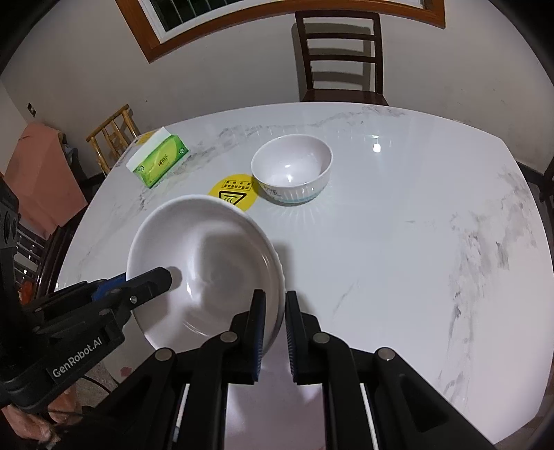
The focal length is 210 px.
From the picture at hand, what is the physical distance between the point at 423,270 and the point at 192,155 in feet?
1.675

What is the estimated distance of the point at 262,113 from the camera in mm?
474

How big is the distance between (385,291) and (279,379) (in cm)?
16.0

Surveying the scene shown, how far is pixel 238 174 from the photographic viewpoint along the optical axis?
378 mm

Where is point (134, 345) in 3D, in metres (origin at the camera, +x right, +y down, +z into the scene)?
(-0.223, 0.170, 0.256)

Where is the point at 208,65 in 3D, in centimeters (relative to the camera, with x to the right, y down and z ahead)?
(-34.1, -91.2, 79.7)

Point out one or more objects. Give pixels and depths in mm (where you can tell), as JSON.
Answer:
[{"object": "smaller ribbed white bowl", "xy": [291, 170], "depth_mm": 343}, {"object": "large white bowl", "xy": [208, 263], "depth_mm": 171}, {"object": "bamboo chair", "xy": [114, 138], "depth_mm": 1089}, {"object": "green tissue box", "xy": [161, 163], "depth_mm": 421}, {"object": "dark wooden chair", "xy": [341, 55]}, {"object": "yellow warning sticker", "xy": [239, 196], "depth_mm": 350}]

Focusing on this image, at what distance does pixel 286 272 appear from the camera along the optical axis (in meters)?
0.269

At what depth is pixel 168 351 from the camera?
66 millimetres

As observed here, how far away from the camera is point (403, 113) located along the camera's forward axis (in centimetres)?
37.6

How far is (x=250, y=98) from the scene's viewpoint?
3.201ft

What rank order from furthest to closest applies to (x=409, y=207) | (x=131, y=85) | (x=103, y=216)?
(x=131, y=85) > (x=103, y=216) > (x=409, y=207)

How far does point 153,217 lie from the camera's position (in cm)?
13.3

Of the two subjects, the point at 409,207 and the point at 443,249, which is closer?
the point at 443,249

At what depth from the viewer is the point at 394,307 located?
0.214 m

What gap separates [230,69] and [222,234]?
3.640 ft

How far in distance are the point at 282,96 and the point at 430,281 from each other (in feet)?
3.623
